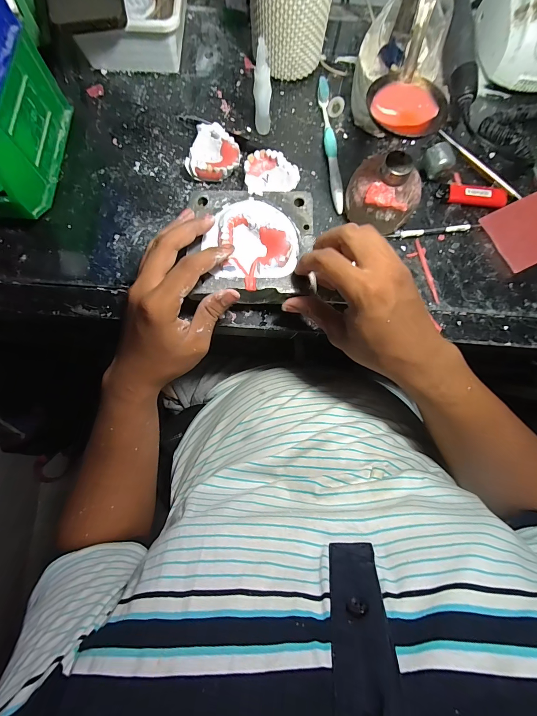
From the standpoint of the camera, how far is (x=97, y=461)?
12.48 inches

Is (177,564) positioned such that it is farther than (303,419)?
No

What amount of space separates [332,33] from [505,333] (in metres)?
0.51

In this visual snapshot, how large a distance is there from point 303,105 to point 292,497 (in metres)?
0.46

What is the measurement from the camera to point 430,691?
14.3 centimetres

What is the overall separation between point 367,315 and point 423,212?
0.720 feet

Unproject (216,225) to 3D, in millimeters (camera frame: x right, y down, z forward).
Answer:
(-53, -135, 316)

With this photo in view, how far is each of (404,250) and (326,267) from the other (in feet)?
0.54

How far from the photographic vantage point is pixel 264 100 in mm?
347

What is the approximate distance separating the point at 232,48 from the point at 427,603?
0.61 meters

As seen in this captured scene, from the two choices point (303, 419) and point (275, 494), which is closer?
point (275, 494)

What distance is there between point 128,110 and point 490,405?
524mm

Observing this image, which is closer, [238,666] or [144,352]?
[238,666]

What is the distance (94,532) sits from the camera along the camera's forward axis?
32.5cm

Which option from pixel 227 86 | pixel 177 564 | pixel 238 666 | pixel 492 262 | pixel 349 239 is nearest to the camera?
pixel 238 666

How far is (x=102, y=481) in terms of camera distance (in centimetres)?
32.3

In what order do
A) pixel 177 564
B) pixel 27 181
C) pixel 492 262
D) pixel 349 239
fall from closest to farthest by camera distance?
pixel 177 564
pixel 349 239
pixel 27 181
pixel 492 262

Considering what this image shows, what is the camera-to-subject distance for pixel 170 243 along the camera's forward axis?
0.26m

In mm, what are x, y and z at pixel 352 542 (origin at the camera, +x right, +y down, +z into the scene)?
(61, 135, 226)

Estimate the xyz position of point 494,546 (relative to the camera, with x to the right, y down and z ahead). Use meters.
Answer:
(0.157, 0.131, 0.215)

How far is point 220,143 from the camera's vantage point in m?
0.36

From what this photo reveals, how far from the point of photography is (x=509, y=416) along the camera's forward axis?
29.3 cm

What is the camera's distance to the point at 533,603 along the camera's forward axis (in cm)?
18.0
